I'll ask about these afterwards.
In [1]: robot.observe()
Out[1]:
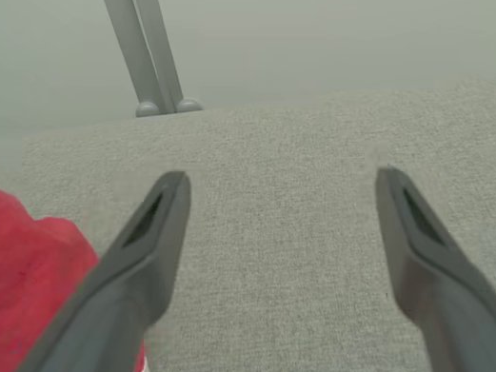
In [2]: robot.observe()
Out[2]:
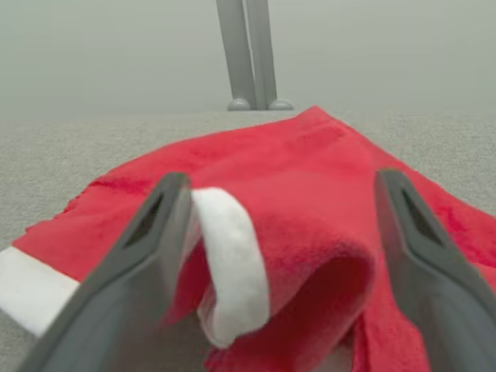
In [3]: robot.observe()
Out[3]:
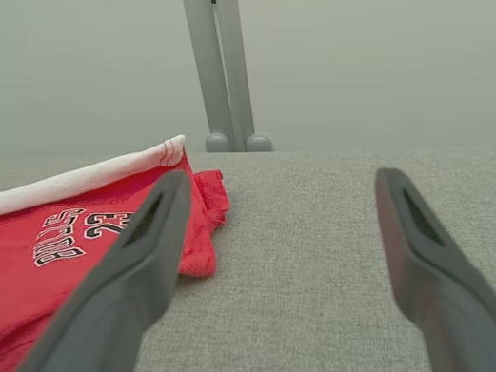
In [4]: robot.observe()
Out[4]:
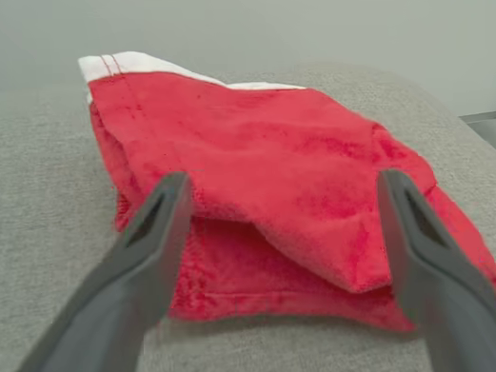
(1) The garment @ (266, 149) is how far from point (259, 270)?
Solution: 5.5 cm
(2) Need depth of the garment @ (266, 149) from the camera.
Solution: 20.9 cm
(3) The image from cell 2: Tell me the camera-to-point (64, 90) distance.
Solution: 81.0 cm
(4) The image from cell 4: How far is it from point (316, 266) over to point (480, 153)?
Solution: 17.7 cm
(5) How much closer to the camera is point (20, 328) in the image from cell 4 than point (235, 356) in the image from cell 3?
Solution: 4.0 cm
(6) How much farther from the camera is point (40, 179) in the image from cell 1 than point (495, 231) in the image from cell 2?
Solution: 15.0 cm
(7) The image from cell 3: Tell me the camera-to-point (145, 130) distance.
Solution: 76.1 cm
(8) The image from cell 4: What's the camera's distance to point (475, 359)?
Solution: 6.6 cm
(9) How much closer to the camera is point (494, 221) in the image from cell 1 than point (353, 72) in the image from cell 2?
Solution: 41.3 cm
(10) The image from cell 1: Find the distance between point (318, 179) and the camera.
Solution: 31.2 cm
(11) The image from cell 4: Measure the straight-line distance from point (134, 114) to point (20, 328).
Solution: 9.7 cm
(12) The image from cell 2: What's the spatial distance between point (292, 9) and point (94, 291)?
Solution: 62.6 cm
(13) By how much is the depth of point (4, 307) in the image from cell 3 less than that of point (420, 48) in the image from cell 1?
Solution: 42.4 cm
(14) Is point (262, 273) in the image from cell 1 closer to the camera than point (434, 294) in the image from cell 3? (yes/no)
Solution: no
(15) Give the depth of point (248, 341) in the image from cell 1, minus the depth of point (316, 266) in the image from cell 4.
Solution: 5.4 cm
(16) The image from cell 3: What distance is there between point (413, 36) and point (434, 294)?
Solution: 57.6 cm
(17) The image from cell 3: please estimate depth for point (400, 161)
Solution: 37.0 cm
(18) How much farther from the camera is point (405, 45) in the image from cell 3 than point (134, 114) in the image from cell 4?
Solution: 38.0 cm
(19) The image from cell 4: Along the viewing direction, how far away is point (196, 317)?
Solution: 18.1 cm
